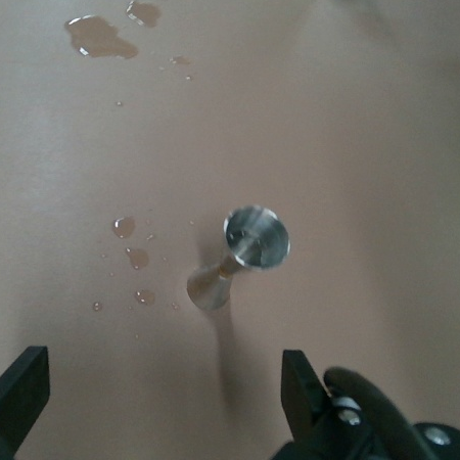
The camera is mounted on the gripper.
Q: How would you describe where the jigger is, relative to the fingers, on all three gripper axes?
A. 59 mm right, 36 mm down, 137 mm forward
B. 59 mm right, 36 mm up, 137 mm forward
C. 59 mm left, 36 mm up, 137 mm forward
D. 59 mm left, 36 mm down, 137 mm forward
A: B
